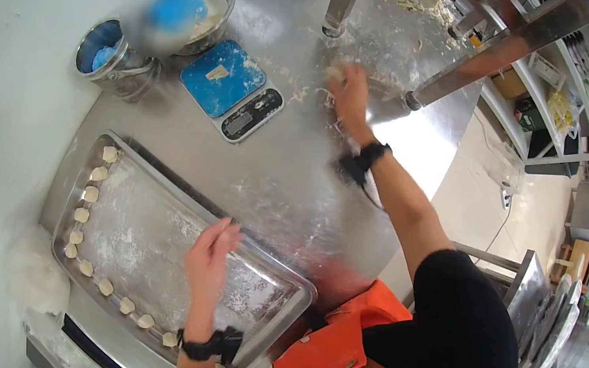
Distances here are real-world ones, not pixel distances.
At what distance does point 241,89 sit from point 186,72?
0.12 meters

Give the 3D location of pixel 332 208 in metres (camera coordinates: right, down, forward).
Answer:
(0.077, 0.050, 0.493)

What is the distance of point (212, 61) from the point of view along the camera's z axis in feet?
1.40

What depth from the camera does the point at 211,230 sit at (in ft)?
1.10

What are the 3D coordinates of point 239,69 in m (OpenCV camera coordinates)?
(-0.104, -0.227, 0.435)

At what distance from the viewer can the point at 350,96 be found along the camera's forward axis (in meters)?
0.42

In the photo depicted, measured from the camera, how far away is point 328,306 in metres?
0.49

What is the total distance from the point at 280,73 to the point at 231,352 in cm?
52.9

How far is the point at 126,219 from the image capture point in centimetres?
43.8

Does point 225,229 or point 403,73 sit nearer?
point 225,229

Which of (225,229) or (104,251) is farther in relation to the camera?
(104,251)

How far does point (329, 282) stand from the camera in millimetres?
487

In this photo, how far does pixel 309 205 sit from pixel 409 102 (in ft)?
1.10

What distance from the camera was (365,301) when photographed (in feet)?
1.48

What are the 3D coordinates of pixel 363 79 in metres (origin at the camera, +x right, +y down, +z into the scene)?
(0.138, -0.200, 0.429)

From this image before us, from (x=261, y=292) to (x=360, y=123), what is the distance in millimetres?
390

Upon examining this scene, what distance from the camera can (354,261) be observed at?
495mm

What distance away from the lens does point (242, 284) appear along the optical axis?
0.47m

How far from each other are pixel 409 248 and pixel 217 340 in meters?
0.31

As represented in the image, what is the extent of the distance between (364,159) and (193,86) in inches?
14.26
